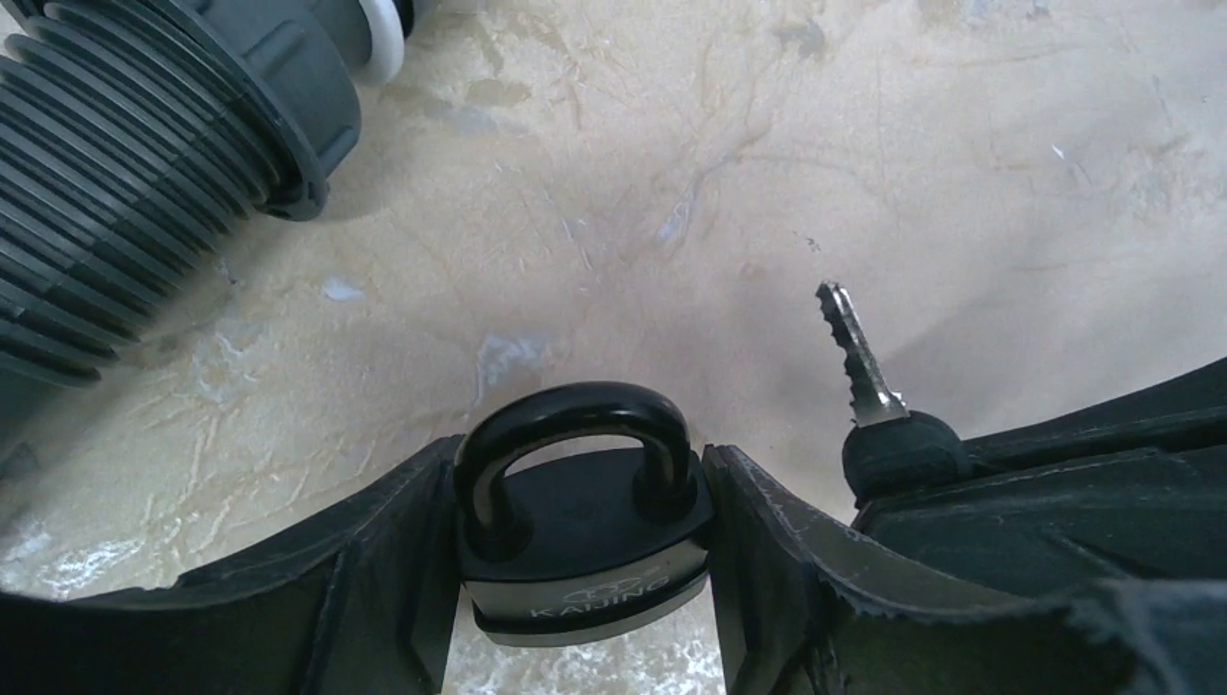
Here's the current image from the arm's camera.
The black padlock — how wide is it in reality in cm? Roughly is fine. Tell me briefly.
That'd be about 5 cm.

What's the camera's distance to the black padlock in cm? Roughly is fine. Tell me briefly.
Depth: 11 cm.

Give the 3D distance separating the corrugated hose seen at column 130, row 174 and the key seen at column 861, row 361. In cm, please. Roughly is fine. Tell me briefly.
Around 15 cm, point to point.

